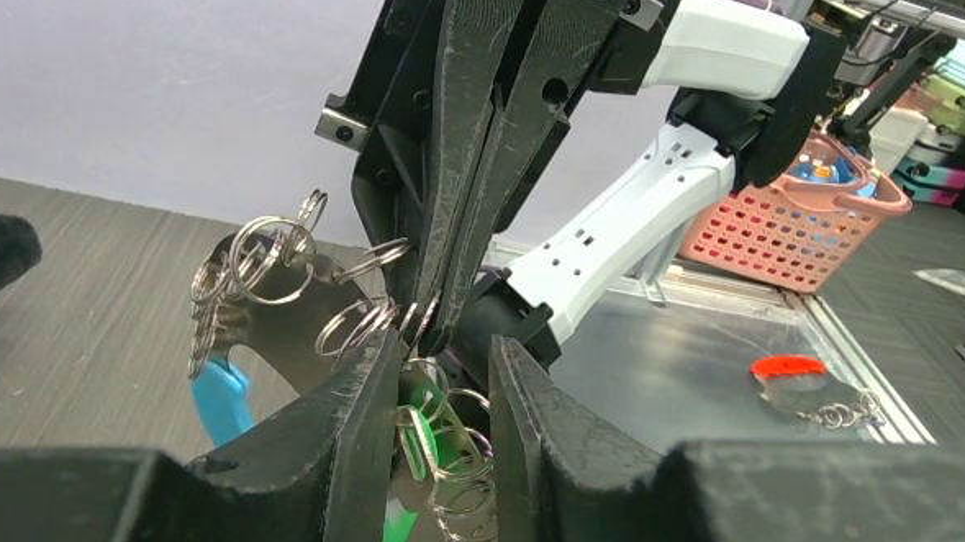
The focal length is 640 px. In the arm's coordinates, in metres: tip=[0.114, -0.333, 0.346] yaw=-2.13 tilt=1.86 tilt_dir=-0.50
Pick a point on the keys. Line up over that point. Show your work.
Keys: pixel (413, 441)
Going straight down, the gripper lands at: (424, 399)
Error right in the picture ≈ 0.000 m
Error up in the picture ≈ -0.005 m
Picture right, in the arm's axes = (cos(yaw), sin(yaw)) = (cos(-2.13), sin(-2.13)) = (-0.531, -0.848)
Picture up, in the arm's axes = (-sin(yaw), cos(yaw)) = (0.848, -0.531)
Move = error right × picture right + error up × picture up = 0.000 × (-0.531, -0.848) + (-0.005) × (0.848, -0.531) = (-0.004, 0.003) m
Goal = tip + move = (0.114, -0.333) + (-0.004, 0.003) = (0.110, -0.330) m
Length of the move = √((-0.004)² + 0.003²) = 0.005 m
Lined up already (within 0.02 m)? 0.005 < 0.02, so yes
